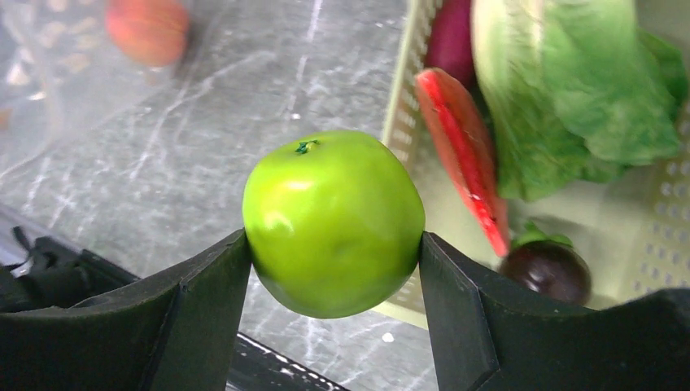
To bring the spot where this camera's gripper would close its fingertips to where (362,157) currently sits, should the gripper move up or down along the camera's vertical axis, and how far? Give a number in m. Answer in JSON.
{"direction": "up", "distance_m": 0.032}

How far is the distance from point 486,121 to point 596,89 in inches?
4.06

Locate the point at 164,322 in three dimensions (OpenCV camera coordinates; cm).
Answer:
(-4.2, 2.9, 7.8)

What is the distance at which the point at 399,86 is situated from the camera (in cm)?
25.4

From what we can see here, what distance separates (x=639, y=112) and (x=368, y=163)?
18.6 cm

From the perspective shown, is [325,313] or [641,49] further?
[641,49]

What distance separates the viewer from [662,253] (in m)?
0.244

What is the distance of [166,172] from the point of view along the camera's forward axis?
0.431 metres

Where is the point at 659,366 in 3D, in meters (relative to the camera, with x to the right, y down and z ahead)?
(0.034, 0.019, 0.038)

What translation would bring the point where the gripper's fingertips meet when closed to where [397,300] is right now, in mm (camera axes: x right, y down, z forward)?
(41, 62, 118)

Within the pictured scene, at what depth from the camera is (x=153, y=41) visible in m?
0.373

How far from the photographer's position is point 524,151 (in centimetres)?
24.3

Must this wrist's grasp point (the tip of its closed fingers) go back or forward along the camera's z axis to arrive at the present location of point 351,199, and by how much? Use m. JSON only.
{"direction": "back", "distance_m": 0.029}

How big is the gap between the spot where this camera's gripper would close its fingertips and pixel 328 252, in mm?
29

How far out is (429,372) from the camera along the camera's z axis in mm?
341

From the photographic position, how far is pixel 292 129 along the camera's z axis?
373mm

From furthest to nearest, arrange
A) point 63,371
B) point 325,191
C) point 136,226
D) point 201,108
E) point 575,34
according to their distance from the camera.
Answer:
point 136,226 > point 201,108 > point 575,34 > point 325,191 > point 63,371

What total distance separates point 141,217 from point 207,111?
0.168 m

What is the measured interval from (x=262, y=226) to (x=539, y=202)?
0.261 m

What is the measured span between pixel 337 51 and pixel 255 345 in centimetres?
33.4

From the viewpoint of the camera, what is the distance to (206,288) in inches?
3.90

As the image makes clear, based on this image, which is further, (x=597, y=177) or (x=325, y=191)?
(x=597, y=177)

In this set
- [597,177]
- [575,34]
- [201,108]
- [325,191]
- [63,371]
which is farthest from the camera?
[201,108]

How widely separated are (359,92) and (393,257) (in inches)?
9.91

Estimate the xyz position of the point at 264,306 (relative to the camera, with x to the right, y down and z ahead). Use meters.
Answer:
(-0.097, 0.127, 0.396)

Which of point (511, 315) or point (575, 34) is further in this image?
point (575, 34)

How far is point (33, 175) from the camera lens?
1.679 ft
